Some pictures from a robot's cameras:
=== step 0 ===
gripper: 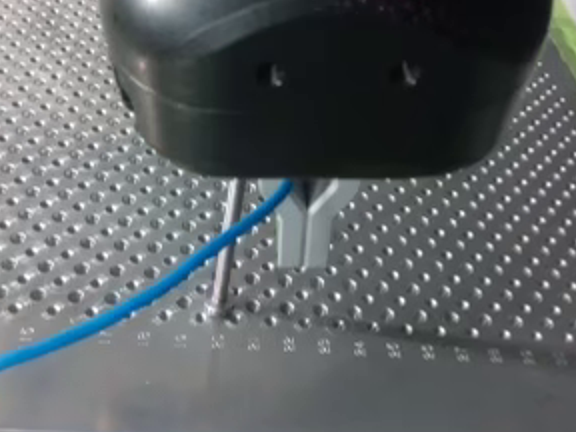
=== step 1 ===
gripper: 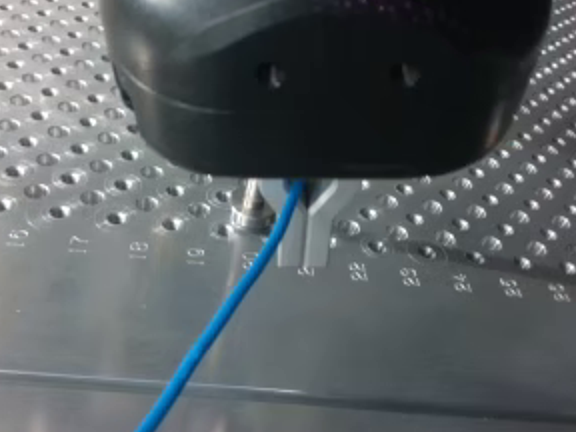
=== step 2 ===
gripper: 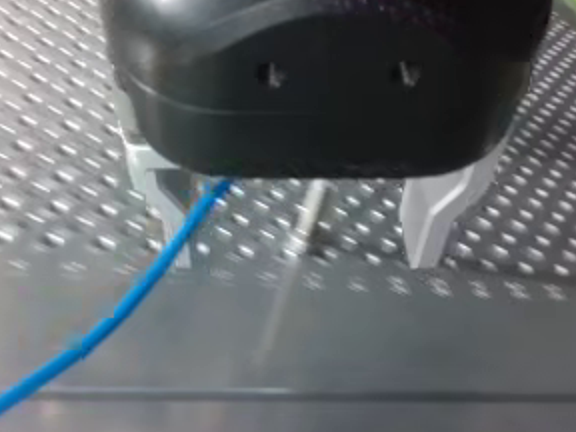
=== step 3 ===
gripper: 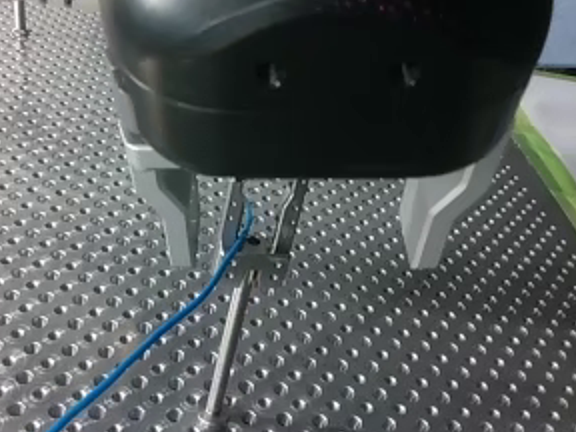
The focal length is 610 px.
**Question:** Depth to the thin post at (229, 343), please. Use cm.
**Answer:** 28.4

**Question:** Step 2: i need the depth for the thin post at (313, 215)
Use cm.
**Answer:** 26.7

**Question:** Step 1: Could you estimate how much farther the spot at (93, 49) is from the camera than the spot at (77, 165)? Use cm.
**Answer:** 7.5

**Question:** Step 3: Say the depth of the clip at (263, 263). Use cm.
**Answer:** 25.0

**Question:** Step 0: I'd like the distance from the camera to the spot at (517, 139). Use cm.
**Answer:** 51.5

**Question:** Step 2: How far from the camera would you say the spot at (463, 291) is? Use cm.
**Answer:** 28.1

